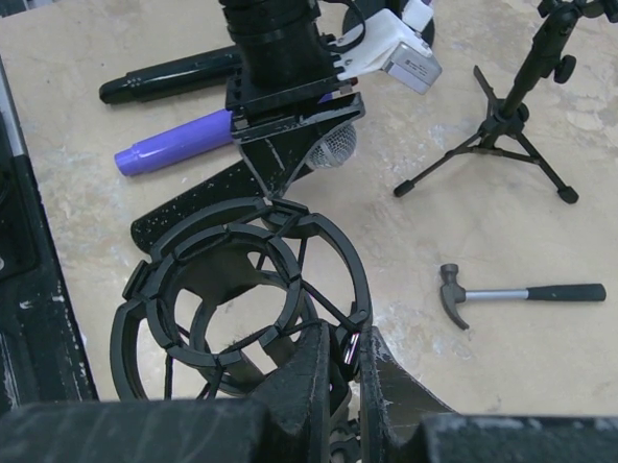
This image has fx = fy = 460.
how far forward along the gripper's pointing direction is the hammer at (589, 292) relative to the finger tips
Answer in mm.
199 millimetres.
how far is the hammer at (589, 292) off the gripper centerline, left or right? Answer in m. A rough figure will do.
Right by 0.24 metres.
